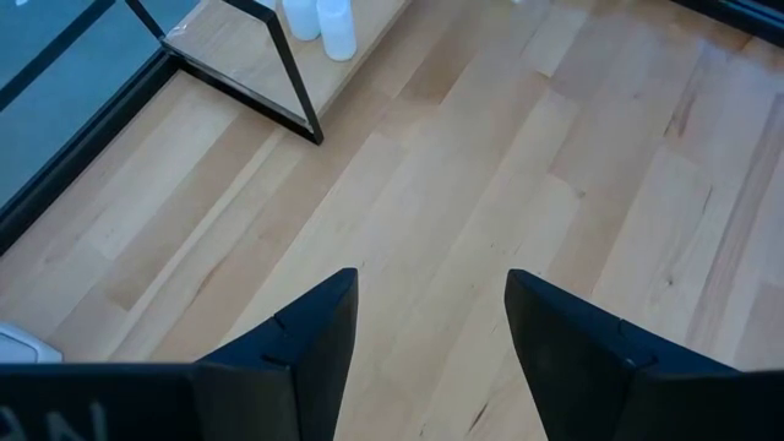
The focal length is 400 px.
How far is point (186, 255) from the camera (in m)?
0.400
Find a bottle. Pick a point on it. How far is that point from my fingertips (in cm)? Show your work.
Where the fingertips would meet: pixel (432, 293), depth ≈ 11.0 cm
Bottle: pixel (344, 49), depth ≈ 40.5 cm
Ahead = object depth − fingertip depth = 40.5 − 11.0 = 29.5 cm
Right of the fingertips ≈ -6.2 cm
Down from the fingertips ≈ -19.8 cm
Straight-line distance = √(ahead² + right² + down²) = √(29.5² + (-6.2)² + (-19.8)²) = 36.1 cm
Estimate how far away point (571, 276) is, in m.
0.395
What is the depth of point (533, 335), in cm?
8.7
